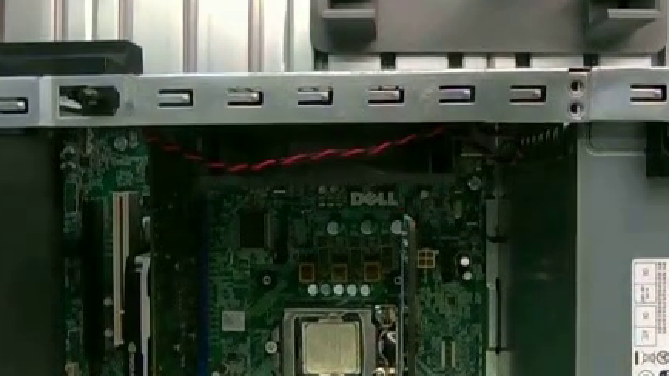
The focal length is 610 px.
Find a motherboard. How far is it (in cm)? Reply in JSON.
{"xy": [236, 302], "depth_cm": 35.0}
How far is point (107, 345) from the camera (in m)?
0.35
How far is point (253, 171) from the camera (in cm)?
20.3
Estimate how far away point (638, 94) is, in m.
0.19
